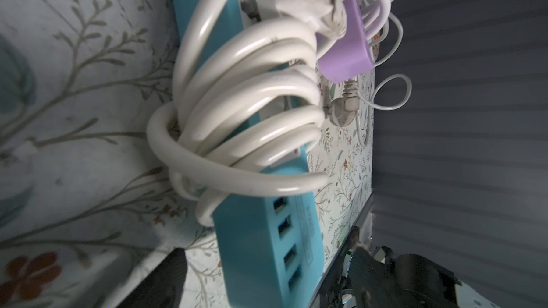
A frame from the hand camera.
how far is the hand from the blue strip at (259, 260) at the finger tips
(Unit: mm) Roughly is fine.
16 mm

